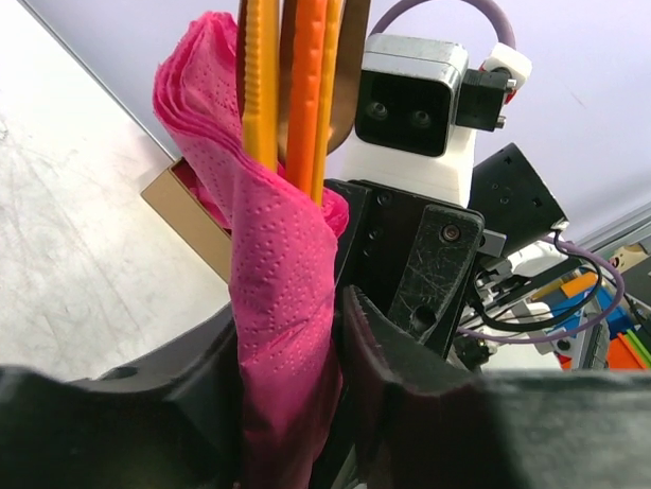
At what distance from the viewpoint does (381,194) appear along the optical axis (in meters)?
0.18

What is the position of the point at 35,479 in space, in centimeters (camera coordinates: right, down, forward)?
(-2.3, 1.9, 3.3)

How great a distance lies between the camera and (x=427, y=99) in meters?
0.16

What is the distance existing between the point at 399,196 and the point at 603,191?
67.5cm

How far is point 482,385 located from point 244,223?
0.184ft

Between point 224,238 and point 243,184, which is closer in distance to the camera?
point 243,184

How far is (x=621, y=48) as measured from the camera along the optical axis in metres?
0.58

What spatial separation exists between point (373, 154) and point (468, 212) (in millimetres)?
52

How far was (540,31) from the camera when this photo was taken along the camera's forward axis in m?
0.58

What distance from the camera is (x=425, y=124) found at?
16.9 cm

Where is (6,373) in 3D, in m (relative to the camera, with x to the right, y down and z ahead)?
(-0.025, 0.010, 0.032)

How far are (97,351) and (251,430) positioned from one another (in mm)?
366

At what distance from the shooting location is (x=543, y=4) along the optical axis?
56.3cm

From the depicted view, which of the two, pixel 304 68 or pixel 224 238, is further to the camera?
pixel 224 238

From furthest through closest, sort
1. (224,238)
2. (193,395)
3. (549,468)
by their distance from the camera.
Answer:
(224,238), (193,395), (549,468)

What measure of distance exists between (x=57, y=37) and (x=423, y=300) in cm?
72.2

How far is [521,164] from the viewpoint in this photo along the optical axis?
22.1 cm

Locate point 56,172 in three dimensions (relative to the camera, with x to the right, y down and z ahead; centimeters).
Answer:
(-31.0, -8.3, 47.1)

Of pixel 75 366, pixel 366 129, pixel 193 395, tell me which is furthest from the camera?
pixel 75 366

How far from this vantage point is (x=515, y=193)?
0.22 metres

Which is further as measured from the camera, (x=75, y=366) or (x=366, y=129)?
(x=75, y=366)

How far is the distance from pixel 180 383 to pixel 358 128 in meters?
0.15

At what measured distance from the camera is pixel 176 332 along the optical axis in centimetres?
48.6
